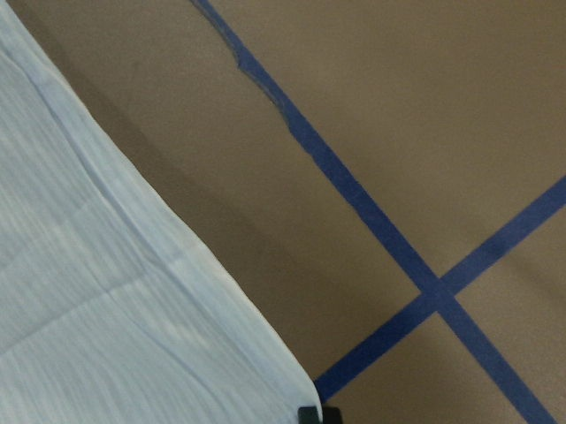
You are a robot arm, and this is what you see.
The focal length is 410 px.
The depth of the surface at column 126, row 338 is 0.182 m.
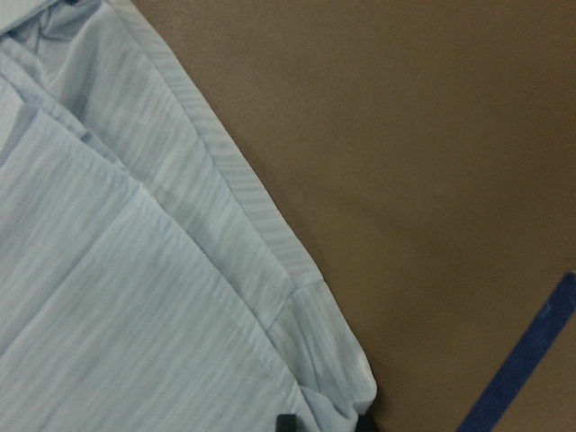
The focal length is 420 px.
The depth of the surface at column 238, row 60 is 0.175 m.
